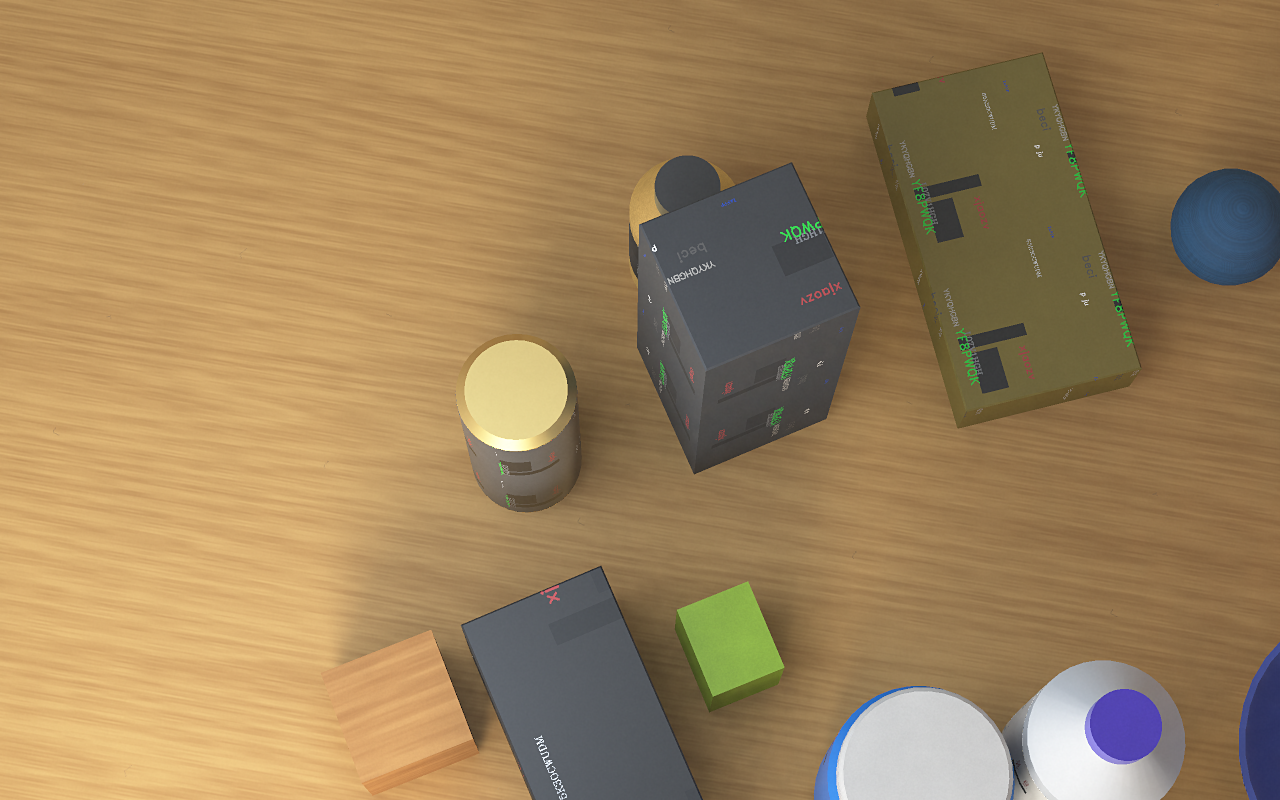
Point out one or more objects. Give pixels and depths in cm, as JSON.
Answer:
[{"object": "box", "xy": [1001, 240], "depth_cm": 125.5}, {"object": "block", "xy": [728, 646], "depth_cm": 118.6}]

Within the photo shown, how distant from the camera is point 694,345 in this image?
1079 millimetres

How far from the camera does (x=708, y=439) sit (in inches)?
47.20

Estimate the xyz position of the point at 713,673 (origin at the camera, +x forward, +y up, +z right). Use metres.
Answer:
(1.182, -0.124, 0.033)

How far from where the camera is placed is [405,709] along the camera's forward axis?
1.176m

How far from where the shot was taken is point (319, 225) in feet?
4.234

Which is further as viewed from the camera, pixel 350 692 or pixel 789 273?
pixel 350 692

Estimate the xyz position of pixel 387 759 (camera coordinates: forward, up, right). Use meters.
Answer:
(1.170, -0.162, -0.114)

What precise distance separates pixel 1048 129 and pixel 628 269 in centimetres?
21.6

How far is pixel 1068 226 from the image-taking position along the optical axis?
4.122 feet

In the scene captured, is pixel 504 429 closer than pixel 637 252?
Yes

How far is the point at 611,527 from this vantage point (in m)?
1.253

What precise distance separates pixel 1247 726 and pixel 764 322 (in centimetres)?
31.2

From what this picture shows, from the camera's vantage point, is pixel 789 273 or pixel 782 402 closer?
pixel 789 273

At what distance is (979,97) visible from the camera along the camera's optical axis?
4.177 ft

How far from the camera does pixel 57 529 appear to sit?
1251mm

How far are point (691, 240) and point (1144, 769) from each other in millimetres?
294

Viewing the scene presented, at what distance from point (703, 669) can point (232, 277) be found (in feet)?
1.019
